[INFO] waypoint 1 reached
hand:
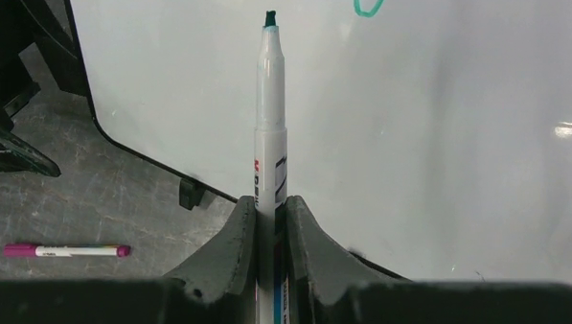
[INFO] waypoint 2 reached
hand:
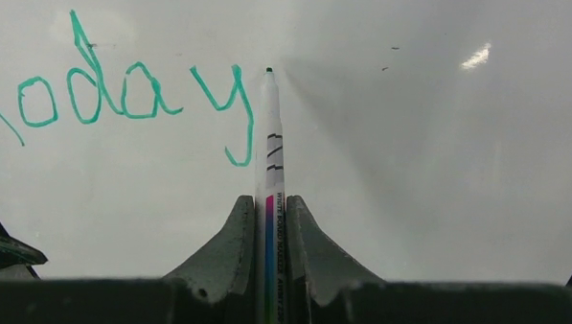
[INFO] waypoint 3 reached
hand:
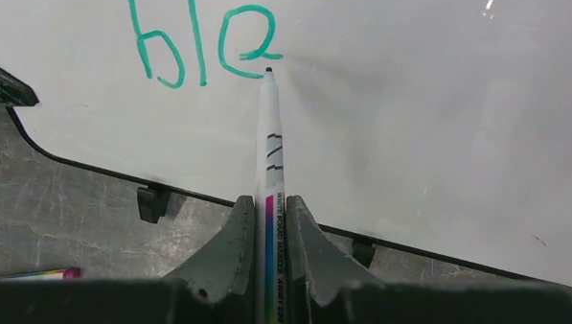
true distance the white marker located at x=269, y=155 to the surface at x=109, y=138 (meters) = 0.168
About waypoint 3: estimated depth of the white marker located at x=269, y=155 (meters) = 0.148
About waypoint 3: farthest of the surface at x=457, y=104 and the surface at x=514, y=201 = surface at x=514, y=201
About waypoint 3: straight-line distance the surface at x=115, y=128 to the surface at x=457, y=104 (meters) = 0.202
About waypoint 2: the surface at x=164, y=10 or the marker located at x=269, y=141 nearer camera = marker located at x=269, y=141
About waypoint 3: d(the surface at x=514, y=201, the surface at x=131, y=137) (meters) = 0.229
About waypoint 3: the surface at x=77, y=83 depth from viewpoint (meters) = 0.243
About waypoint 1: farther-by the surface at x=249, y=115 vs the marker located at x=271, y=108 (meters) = 0.168
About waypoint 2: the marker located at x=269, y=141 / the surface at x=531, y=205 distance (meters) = 0.150
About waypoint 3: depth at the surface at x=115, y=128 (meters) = 0.264
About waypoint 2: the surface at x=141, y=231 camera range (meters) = 0.302
